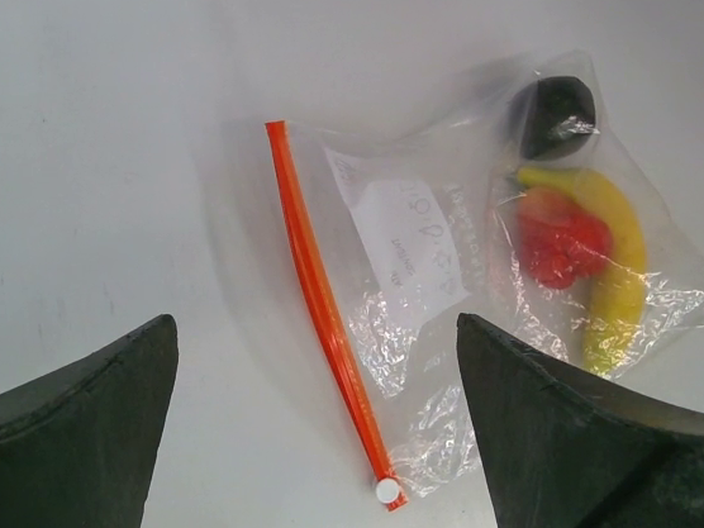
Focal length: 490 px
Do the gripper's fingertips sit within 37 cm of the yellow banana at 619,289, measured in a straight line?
Yes
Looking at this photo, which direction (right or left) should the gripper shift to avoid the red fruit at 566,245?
Left
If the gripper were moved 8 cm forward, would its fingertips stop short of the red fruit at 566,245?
Yes
